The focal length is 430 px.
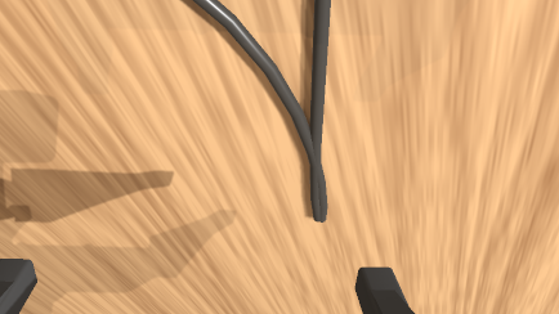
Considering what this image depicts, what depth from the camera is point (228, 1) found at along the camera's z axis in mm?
135

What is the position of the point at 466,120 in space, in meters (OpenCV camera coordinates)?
(0.072, -0.014, 0.177)

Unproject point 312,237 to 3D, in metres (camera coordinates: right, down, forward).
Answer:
(0.017, 0.043, 0.232)

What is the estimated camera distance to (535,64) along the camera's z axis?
0.16m

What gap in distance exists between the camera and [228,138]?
6.95 inches

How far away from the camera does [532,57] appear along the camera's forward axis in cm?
15.7

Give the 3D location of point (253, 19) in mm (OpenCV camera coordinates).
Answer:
(-9, -44, 140)

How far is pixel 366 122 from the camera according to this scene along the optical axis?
0.17 meters

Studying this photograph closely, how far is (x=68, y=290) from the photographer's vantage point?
266 mm

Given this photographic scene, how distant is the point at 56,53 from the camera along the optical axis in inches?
5.64

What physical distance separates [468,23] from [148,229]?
0.17 meters

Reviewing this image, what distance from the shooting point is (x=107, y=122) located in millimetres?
167

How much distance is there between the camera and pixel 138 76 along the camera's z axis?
152 millimetres
